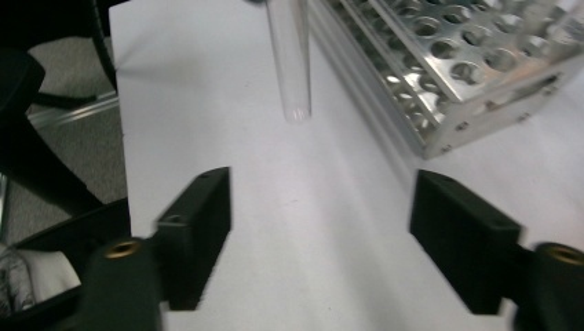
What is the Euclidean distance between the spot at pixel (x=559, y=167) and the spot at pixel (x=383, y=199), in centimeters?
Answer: approx 13.5cm
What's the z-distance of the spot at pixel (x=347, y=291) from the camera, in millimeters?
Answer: Maybe 205mm.
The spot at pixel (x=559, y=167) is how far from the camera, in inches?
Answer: I'd say 8.9in.
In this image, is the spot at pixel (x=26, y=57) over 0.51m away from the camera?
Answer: nope
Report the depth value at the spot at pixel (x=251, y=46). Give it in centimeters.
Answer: 32.0cm from the camera.
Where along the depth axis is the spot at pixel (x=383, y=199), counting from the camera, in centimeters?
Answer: Close to 23.1cm.
